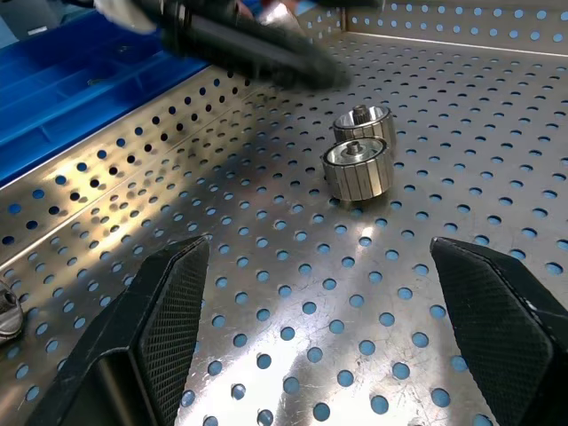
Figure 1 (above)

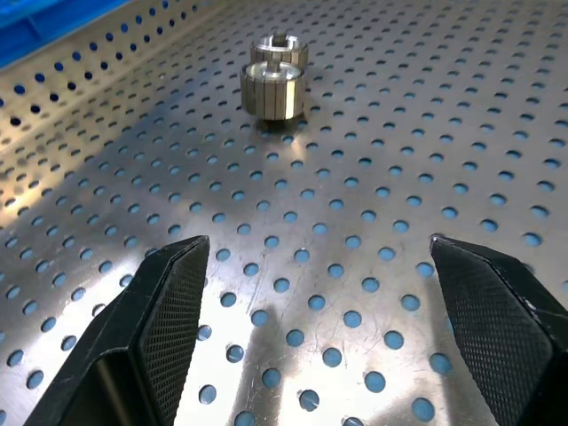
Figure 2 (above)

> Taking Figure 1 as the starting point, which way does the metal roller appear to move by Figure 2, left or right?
Left.
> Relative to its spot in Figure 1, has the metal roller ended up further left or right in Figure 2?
Left.
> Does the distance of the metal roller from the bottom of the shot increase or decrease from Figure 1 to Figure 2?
Increase.
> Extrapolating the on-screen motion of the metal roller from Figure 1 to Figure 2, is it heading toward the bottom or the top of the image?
The top.
